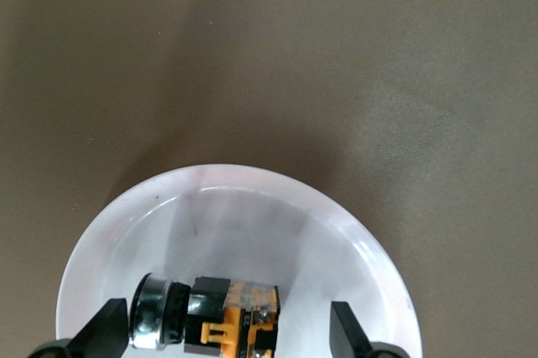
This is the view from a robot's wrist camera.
> Aligning with the pink plate seen at (234,192). Lateral correction? Vertical correction?
[A] right by 0.1 cm / up by 5.3 cm
[B] right by 0.1 cm / down by 5.3 cm
A
> Where does the orange switch seen at (213,321) sit laterally compared with the fingertips? Use cm.
left by 0.7 cm
> Tell me the distance between the camera and the pink plate seen at (234,192).
[A] 9.4 cm
[B] 17.6 cm
B
